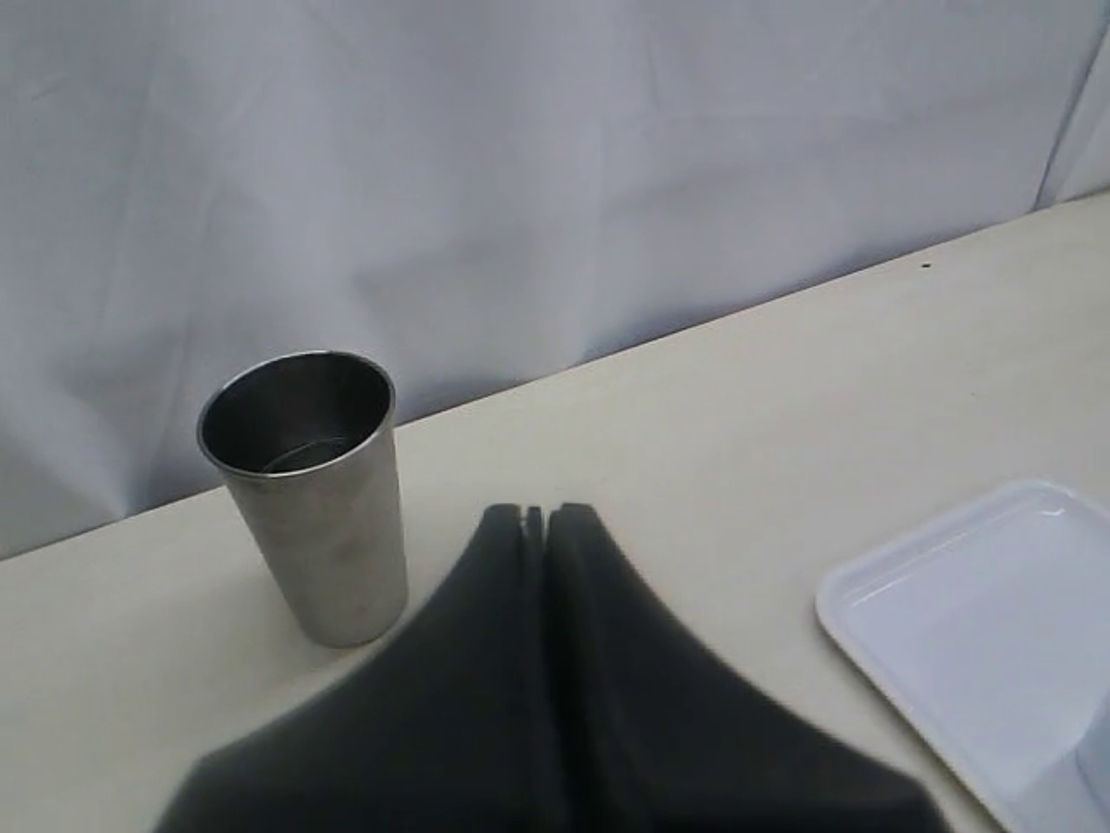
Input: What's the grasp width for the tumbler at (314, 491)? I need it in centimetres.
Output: 7.7 centimetres
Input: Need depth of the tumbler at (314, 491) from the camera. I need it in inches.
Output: 14.9 inches
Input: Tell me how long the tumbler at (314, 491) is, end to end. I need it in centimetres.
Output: 15.1 centimetres
